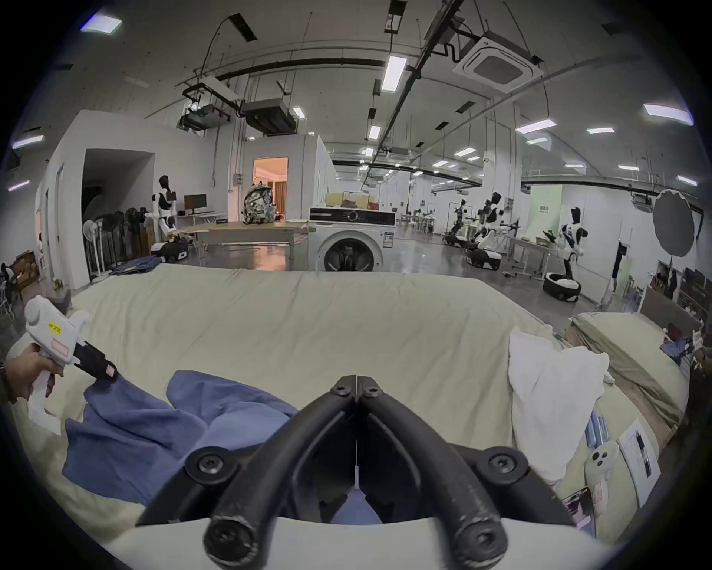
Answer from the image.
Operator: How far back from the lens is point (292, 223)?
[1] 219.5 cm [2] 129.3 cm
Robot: [2] 129.3 cm
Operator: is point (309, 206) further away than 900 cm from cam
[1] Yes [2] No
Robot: [2] No
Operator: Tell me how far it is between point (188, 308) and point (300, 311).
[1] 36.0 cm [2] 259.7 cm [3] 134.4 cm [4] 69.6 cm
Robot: [1] 36.0 cm
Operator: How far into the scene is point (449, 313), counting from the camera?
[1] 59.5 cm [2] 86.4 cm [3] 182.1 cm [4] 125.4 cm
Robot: [1] 59.5 cm
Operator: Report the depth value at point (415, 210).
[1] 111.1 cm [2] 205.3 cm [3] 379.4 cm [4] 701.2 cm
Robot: [4] 701.2 cm
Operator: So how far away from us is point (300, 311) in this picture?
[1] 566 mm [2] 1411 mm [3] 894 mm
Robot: [1] 566 mm
